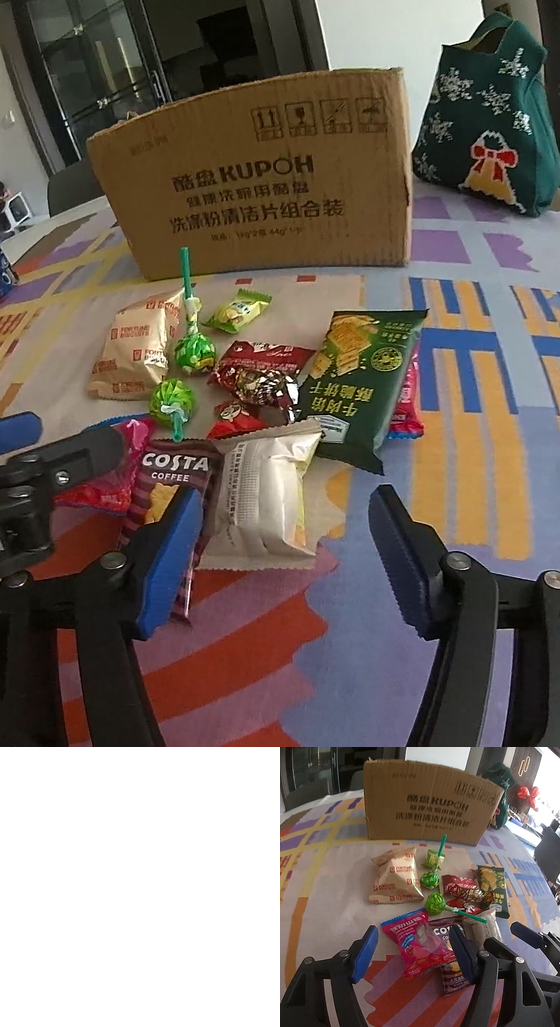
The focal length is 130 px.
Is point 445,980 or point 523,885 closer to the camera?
point 445,980

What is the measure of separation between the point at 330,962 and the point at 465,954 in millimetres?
87

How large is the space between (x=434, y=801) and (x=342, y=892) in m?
0.192

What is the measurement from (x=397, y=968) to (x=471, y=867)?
19.9cm

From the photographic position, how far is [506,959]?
0.082m

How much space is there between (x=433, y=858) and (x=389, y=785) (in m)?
0.131

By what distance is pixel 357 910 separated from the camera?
15.0 centimetres

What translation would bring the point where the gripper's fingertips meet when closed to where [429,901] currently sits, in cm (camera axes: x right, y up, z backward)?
(1.8, 2.4, -2.2)

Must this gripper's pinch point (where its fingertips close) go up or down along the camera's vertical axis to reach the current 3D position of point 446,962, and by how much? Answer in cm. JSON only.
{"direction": "down", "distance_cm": 2.9}

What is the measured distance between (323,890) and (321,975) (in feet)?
0.463

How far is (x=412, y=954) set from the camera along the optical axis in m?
0.107

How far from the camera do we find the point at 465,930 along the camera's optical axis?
0.153 metres

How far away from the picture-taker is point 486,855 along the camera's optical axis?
0.852ft

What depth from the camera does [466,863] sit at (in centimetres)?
23.0

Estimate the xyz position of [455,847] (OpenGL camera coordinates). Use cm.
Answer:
(7.1, 7.9, -25.1)

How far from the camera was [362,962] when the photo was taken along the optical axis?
7.0 cm

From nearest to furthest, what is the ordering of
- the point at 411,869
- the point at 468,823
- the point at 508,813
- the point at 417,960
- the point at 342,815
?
the point at 417,960 → the point at 411,869 → the point at 468,823 → the point at 342,815 → the point at 508,813

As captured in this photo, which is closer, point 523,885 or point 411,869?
point 411,869

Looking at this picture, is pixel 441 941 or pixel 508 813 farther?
pixel 508 813

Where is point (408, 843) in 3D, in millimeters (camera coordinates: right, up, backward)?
(-20, 81, -235)

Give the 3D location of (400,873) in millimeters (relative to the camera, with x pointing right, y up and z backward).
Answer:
(-23, 16, -154)

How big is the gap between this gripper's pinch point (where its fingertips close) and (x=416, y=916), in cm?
1.9

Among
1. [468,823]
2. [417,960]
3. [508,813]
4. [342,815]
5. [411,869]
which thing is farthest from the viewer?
[508,813]

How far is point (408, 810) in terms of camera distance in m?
0.187

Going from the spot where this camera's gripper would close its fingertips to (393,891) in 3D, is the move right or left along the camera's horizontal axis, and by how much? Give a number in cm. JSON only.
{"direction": "left", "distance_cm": 2.5}

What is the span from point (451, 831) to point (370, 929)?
0.709 feet

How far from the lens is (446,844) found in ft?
0.822
